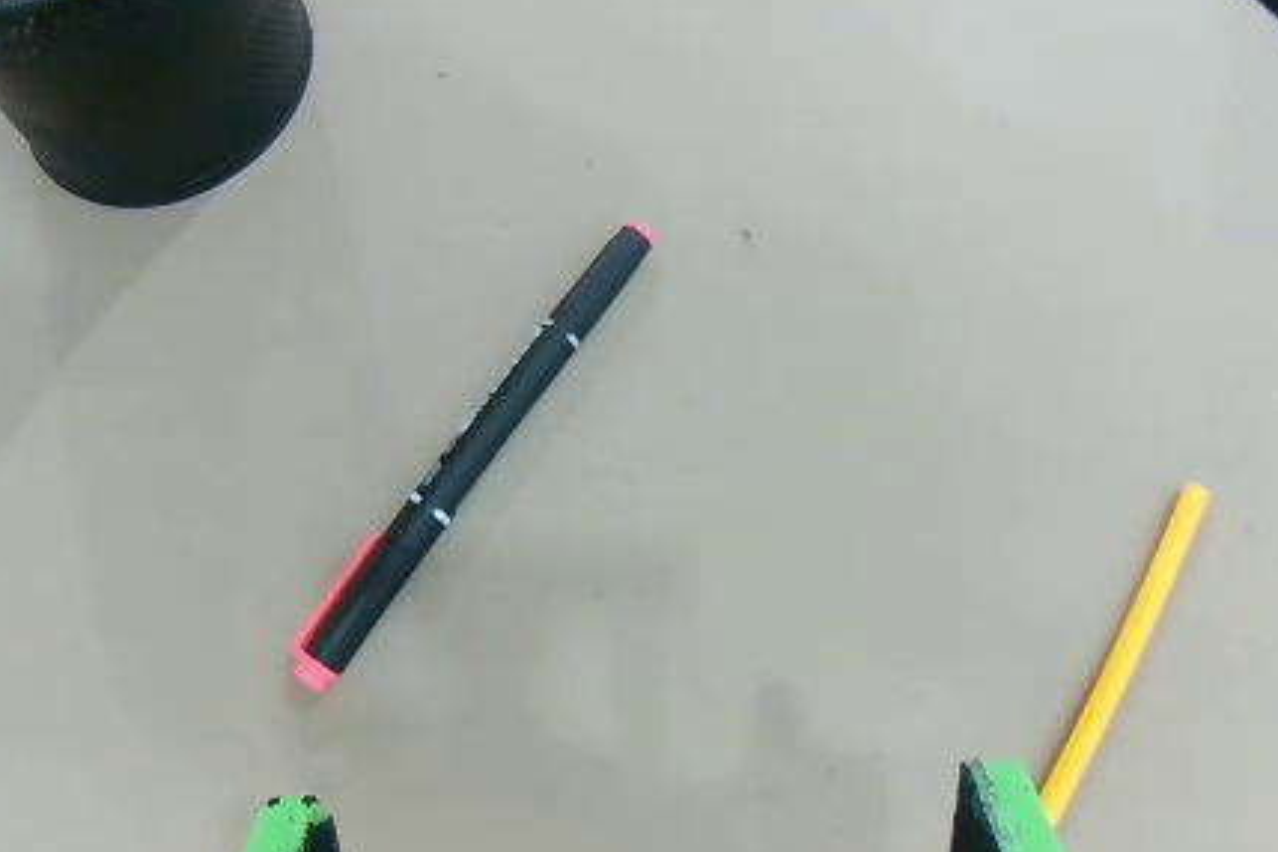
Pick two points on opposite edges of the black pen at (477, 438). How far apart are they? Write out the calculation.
Physical size ≈ 13.0 cm
Edges: (300, 681), (633, 226)
Size in the image = sqrt((633 - 300)^2 + (681 - 226)^2) = 564 px
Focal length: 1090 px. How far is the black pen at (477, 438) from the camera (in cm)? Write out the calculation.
Depth = focal length * physical size / size in the image = 1090 * 13.0 / 564 = 25.1 cm
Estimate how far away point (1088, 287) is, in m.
0.27
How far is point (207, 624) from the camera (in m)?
0.24
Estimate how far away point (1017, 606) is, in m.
0.26
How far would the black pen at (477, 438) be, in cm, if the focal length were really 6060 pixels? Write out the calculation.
Depth = focal length * physical size / size in the image = 6060 * 13.0 / 564 = 139.7 cm
